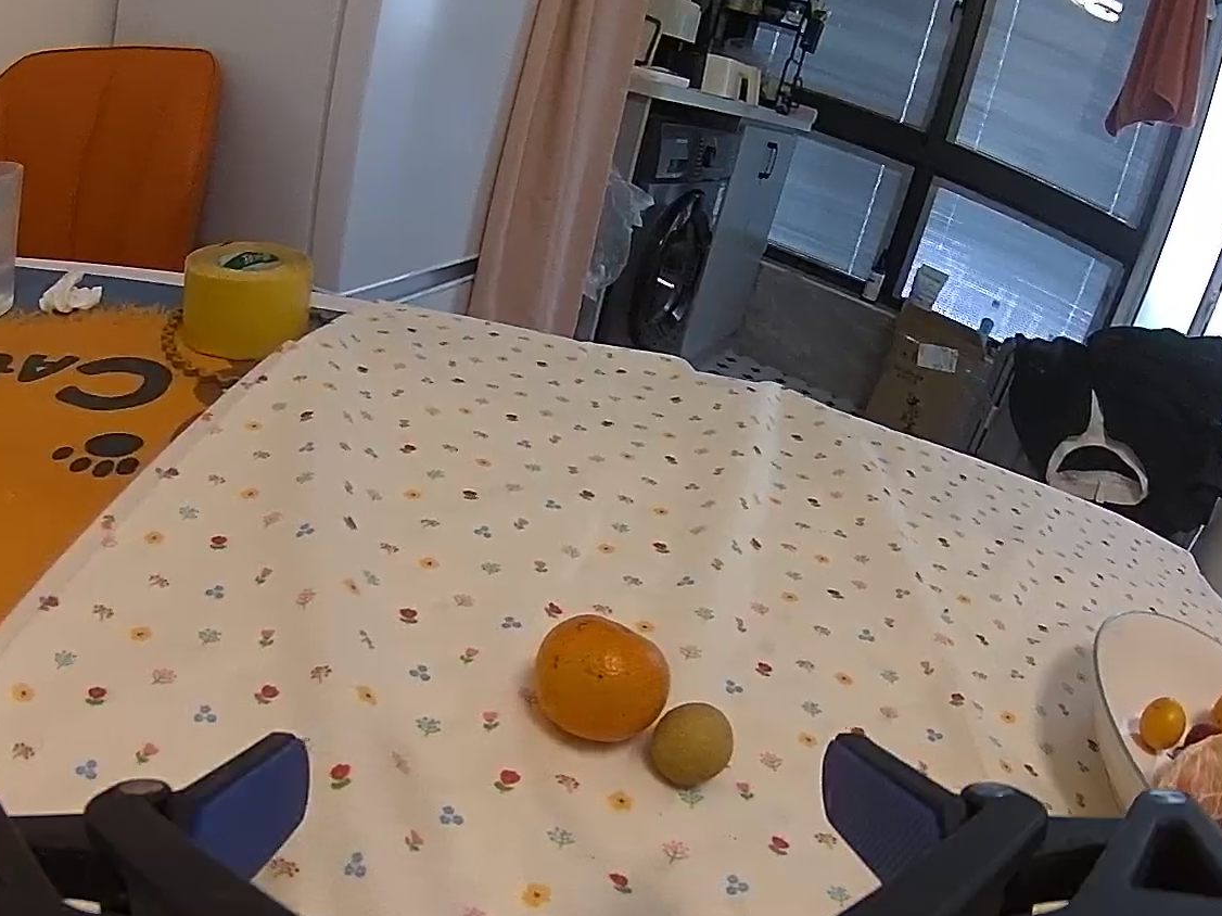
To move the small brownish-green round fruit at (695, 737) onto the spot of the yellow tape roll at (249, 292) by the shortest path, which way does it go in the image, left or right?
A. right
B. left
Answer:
B. left
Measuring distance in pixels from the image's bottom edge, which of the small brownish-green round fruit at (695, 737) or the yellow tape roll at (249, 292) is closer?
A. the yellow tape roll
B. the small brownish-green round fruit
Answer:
B. the small brownish-green round fruit
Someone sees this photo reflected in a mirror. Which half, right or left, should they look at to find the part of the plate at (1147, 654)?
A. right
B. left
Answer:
B. left
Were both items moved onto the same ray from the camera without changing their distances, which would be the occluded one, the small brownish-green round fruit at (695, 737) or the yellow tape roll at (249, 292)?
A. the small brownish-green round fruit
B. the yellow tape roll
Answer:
B. the yellow tape roll
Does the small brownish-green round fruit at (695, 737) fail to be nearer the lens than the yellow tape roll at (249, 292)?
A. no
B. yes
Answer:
A. no
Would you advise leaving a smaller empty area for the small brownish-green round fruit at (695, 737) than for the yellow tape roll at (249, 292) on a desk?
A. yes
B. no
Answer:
A. yes
